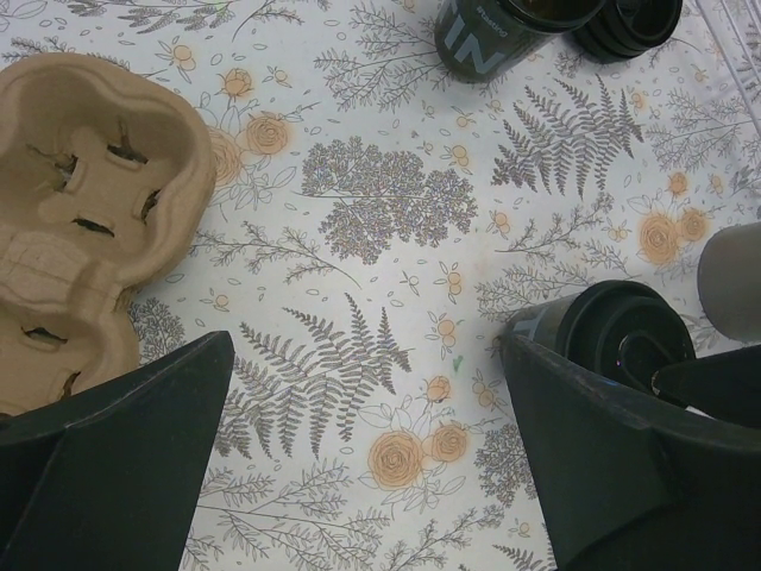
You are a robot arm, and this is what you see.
Input: If you're looking at the black coffee cup at pixel (482,36) in the image and want to look at the brown pulp cup carrier at pixel (107,159) next, which way do you shift your gaze, right or left?
A) left
B) right
Output: A
Input: Suppose the image is mirrored so that its left and right trade places. Is the brown pulp cup carrier at pixel (107,159) then on the left or right side?
A) right
B) left
Output: A
